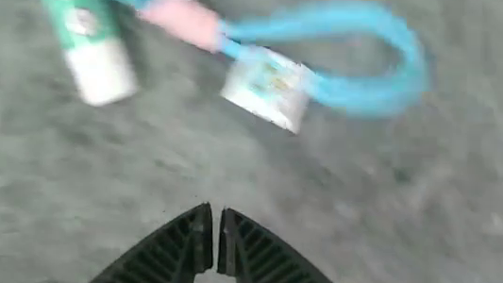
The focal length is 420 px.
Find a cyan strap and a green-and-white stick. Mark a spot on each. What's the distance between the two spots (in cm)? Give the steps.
Cyan strap: pixel (363, 67), depth ≈ 18.9 cm
Green-and-white stick: pixel (91, 49), depth ≈ 15.6 cm
Difference in the image plane ≈ 10.9 cm
Depth difference = 18.9 − 15.6 = 3.3 cm
Total distance = √(difference in the image plane² + depth difference²) = √(10.9² + 3.3²) = 11.4 cm
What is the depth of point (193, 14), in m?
0.169
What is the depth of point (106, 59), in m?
0.158
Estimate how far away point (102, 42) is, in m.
0.158
